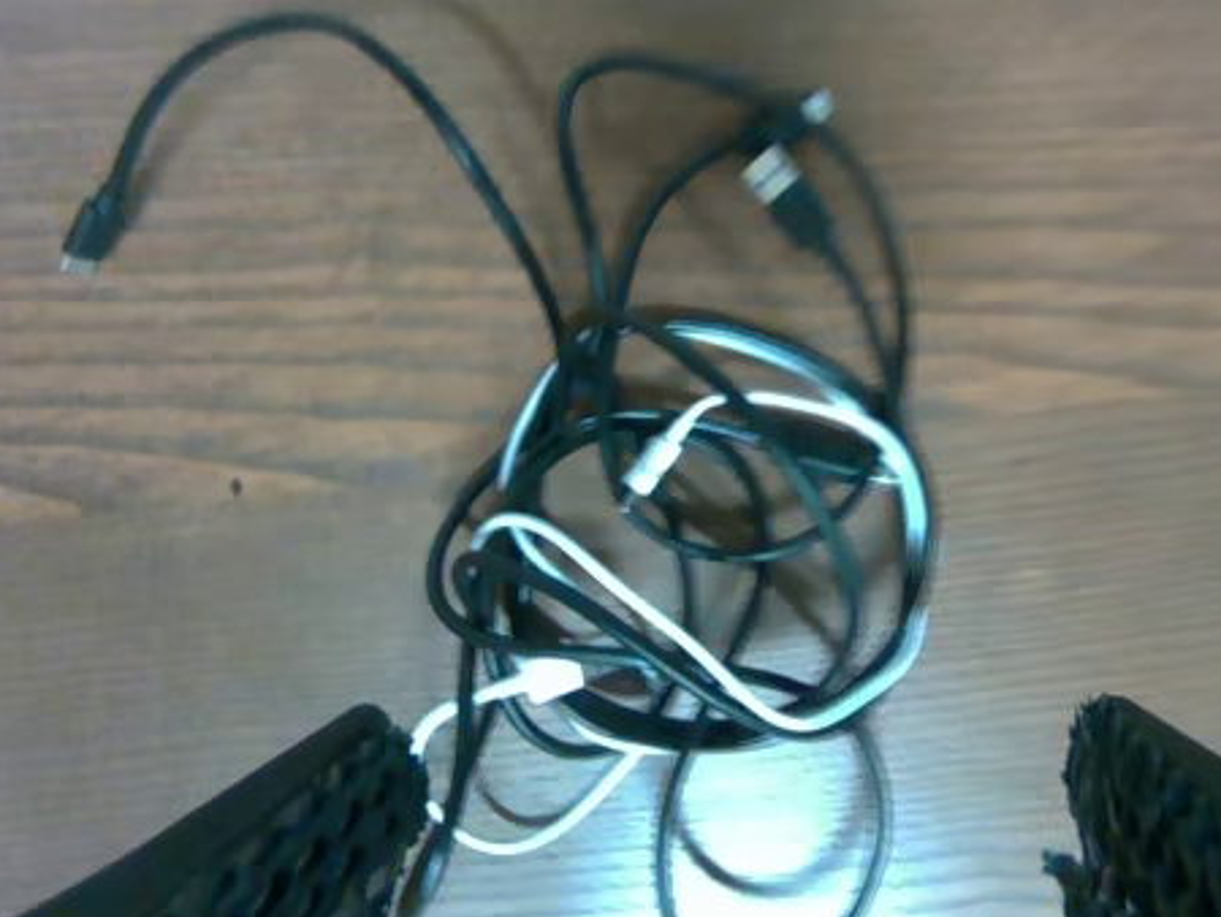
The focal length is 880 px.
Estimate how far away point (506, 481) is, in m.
0.26
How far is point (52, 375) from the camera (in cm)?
26.3
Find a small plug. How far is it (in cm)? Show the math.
Pixel: (96, 229)
Edge pixels: (74, 273), (114, 193)
Span in the image = √((114 - 74)² + (273 - 193)²) = 89 px
Actual span ≈ 2.8 cm
Depth = focal length · actual span / span in the image = 880 · 2.8 / 89 = 27.7 cm
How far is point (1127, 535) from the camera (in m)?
0.29
